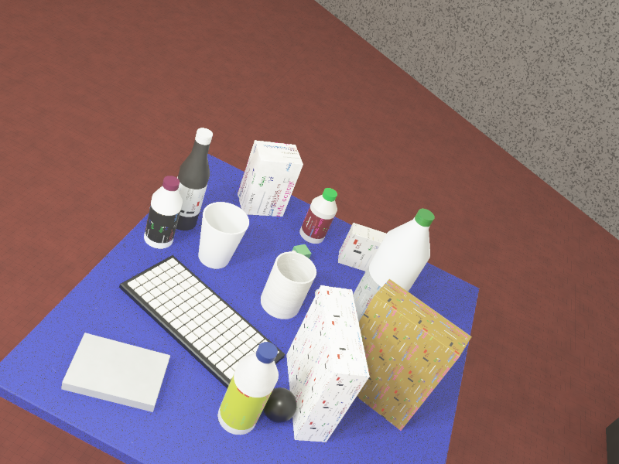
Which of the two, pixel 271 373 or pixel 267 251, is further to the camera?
pixel 267 251

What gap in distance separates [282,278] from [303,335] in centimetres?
12.7

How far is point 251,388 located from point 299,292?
28.2 cm

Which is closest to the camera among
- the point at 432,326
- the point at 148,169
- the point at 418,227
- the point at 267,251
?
the point at 432,326

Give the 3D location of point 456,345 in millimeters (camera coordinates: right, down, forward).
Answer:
(233, 179, 1004)

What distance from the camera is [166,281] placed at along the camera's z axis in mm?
1192

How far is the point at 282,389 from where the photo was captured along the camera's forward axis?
1.052 m

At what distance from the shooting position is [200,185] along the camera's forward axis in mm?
1251

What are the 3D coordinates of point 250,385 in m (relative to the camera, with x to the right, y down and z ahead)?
(-0.088, 0.228, 0.941)

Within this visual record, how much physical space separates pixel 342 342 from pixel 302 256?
288 millimetres

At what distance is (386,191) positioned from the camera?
295.6 centimetres

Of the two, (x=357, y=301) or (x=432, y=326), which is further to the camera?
(x=357, y=301)

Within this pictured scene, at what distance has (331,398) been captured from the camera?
97.5 centimetres

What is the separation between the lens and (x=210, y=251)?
1.238 metres

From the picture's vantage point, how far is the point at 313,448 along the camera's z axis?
41.39 inches

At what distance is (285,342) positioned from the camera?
1.195 m

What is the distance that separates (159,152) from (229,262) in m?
1.460
